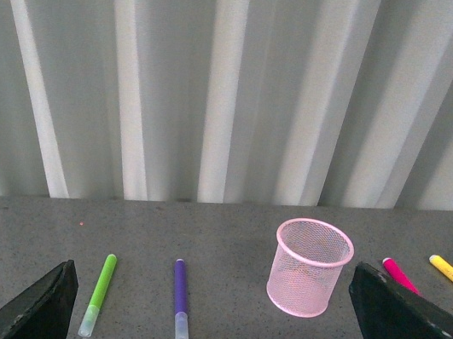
(1) Would sliding the pink pen at pixel (389, 263) a little rightward in the image bring it nearer to the cup?
Solution: no
(2) Is this statement false or true: the pink pen at pixel (389, 263) is not to the right of the cup?
Solution: false
